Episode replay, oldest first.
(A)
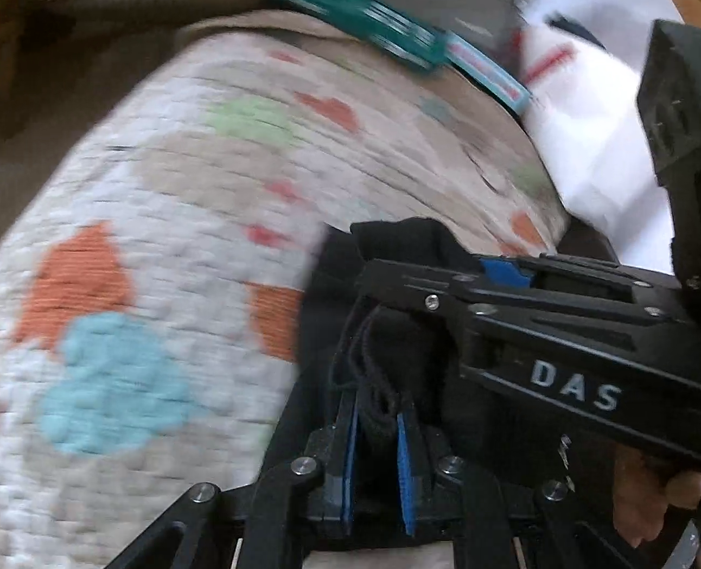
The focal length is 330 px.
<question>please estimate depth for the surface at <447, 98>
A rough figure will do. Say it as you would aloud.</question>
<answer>fifty-three centimetres</answer>
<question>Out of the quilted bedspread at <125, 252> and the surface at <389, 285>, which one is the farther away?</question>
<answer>the quilted bedspread at <125, 252></answer>
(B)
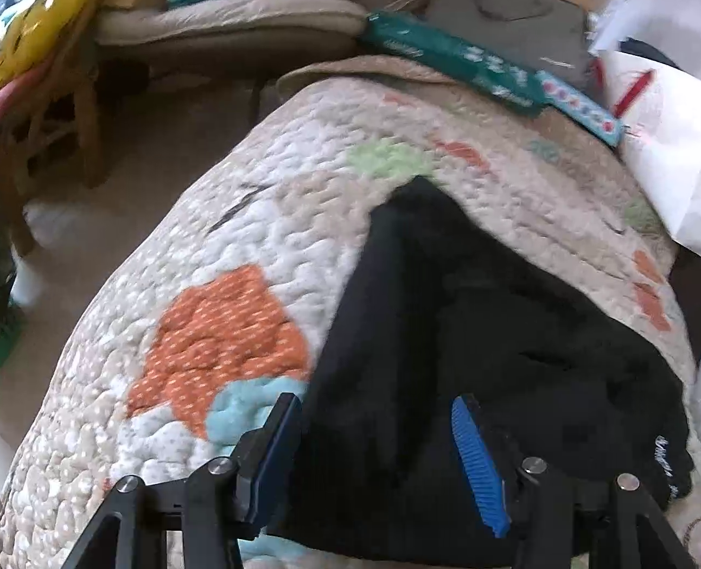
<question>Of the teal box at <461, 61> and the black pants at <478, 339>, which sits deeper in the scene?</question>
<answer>the teal box</answer>
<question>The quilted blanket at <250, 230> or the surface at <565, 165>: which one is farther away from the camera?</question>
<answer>the surface at <565, 165></answer>
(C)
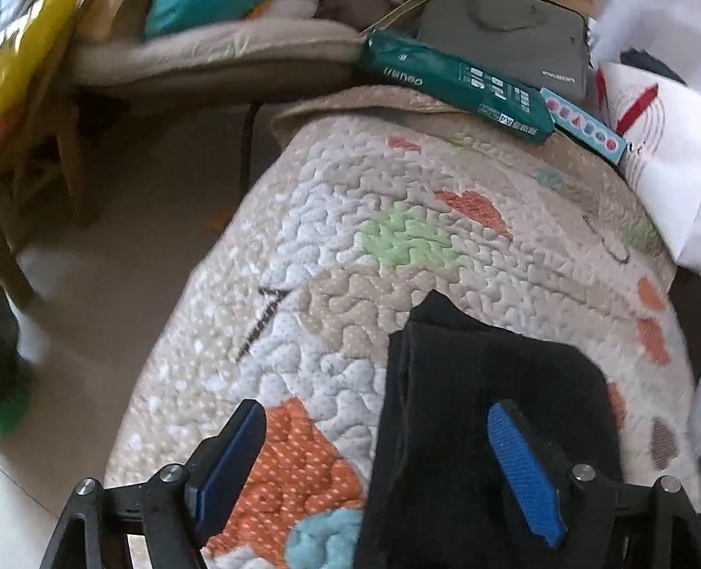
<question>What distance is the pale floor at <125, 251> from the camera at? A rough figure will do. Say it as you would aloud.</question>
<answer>sixty centimetres</answer>
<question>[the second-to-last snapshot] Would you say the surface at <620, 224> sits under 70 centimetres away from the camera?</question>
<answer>yes</answer>
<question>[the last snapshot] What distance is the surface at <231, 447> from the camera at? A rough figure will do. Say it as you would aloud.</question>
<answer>eight centimetres</answer>
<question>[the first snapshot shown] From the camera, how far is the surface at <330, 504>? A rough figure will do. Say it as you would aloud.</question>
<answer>six centimetres</answer>
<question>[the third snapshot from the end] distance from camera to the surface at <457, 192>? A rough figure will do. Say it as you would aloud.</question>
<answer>forty-one centimetres</answer>
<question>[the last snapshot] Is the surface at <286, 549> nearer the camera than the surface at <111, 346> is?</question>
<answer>yes</answer>
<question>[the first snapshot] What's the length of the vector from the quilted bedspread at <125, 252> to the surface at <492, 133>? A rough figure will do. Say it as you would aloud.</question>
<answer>sixty-three centimetres</answer>
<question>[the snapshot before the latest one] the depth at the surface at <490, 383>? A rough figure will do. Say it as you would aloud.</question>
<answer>fifteen centimetres</answer>
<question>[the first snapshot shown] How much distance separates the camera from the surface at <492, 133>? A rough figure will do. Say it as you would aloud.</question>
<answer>fifty-six centimetres</answer>
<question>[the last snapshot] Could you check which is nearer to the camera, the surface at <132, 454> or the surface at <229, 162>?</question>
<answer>the surface at <132, 454></answer>
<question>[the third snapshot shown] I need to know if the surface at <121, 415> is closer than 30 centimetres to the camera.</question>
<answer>no</answer>
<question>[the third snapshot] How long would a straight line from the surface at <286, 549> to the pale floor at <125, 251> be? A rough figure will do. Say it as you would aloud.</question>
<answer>sixty-eight centimetres</answer>
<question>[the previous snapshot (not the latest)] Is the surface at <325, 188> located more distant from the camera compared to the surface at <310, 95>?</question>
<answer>no</answer>
